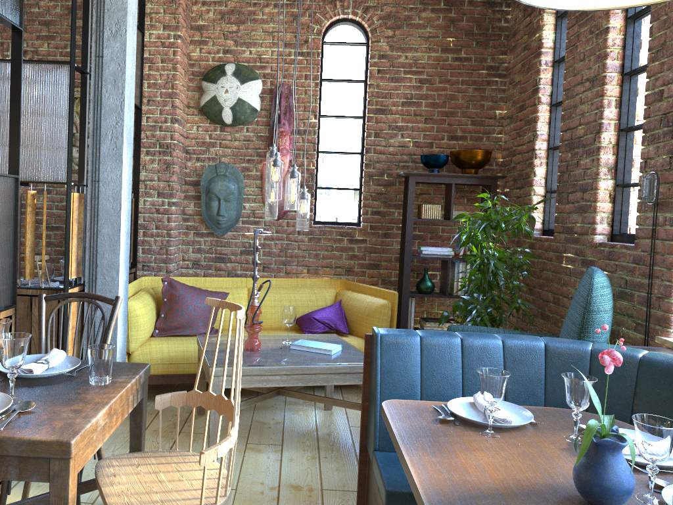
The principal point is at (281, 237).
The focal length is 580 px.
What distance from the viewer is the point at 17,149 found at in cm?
264

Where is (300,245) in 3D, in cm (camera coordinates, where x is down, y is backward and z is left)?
(7, -496, -16)

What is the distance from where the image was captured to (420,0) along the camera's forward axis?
15.9ft

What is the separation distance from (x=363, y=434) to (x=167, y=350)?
1737 mm

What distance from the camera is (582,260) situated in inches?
134

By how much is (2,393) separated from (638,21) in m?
3.56

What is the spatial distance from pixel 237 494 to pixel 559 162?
2.84 metres

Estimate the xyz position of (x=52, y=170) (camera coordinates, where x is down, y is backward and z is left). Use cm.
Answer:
(-37, -323, 128)

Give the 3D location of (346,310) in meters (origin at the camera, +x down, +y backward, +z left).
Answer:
(0.57, -4.57, -0.52)

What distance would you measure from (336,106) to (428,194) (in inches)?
43.4

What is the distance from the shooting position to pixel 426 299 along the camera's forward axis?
195 inches

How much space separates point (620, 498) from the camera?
4.23ft

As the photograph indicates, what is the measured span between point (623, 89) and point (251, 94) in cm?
270

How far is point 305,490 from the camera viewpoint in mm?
2738

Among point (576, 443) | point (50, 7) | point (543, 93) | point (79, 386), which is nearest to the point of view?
point (576, 443)

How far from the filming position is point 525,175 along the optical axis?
14.2 feet

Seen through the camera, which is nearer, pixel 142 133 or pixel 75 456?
pixel 75 456

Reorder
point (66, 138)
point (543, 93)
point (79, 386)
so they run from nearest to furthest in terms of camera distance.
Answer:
point (79, 386)
point (66, 138)
point (543, 93)

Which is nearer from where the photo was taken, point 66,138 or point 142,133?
point 66,138

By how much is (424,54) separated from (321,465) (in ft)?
11.3

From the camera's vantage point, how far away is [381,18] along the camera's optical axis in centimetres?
486

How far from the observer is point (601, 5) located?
149cm

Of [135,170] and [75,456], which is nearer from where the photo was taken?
[75,456]
